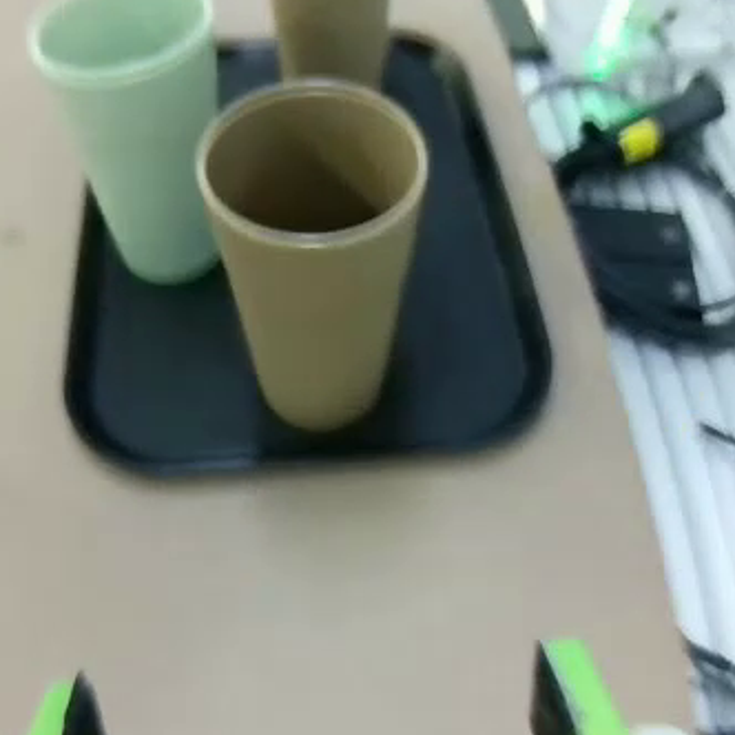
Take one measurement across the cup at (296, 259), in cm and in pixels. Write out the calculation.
Actual span ≈ 7.6 cm
Endpoints: (230, 279), (417, 224)
Span in the image = sqrt((417 - 230)^2 + (279 - 224)^2) = 195 px
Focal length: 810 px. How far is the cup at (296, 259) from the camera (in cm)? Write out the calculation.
Depth = focal length * actual span / span in the image = 810 * 7.6 / 195 = 31.6 cm
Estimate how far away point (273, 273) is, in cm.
29.5
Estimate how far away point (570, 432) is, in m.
0.406
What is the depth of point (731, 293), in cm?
61.4
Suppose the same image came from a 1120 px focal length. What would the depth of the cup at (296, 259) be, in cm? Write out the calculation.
Depth = focal length * actual span / span in the image = 1120 * 7.6 / 195 = 43.7 cm
